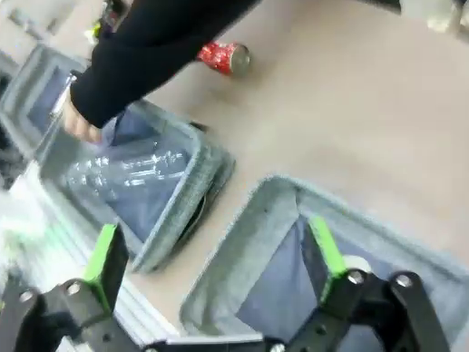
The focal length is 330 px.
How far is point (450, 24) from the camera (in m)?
1.135
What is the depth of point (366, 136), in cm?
40.5
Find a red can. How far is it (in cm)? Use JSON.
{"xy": [225, 59], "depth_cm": 50.3}
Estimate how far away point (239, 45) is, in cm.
50.5
